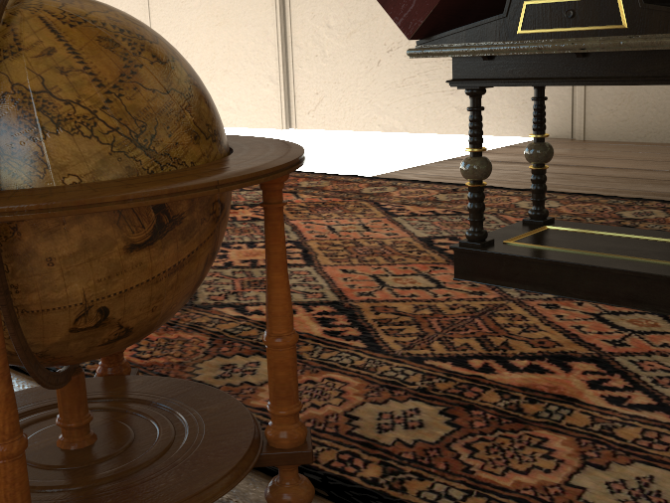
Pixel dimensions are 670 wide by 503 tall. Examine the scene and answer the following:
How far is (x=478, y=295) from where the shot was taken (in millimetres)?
4218

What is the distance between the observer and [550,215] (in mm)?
6018

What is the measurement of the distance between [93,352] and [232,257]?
3.18 meters

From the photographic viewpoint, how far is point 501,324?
379 centimetres

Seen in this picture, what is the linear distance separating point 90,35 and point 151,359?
1911mm

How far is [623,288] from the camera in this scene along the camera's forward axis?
394 cm

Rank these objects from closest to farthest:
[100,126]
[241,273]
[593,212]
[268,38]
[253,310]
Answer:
[100,126]
[253,310]
[241,273]
[593,212]
[268,38]

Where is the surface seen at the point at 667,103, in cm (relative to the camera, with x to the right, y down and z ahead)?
(354, -158, 956)

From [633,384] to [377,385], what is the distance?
884 millimetres

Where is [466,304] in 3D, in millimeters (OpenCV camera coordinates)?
(605, 245, 4100)

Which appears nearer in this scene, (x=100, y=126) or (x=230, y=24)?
(x=100, y=126)

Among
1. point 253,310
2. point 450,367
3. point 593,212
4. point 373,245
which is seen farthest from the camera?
point 593,212

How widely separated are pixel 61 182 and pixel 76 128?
0.37ft

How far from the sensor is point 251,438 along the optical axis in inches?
90.0

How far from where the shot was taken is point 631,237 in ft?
14.8

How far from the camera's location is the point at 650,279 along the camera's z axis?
3854mm

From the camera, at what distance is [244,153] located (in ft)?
6.89

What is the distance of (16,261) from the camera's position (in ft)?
5.72

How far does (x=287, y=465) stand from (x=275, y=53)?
11425 mm

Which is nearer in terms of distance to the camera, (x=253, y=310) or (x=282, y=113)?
(x=253, y=310)

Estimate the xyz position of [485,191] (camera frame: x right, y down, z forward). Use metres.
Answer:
(1.19, -0.48, 7.04)

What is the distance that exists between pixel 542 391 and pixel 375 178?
198 inches

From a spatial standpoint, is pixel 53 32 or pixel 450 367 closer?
pixel 53 32
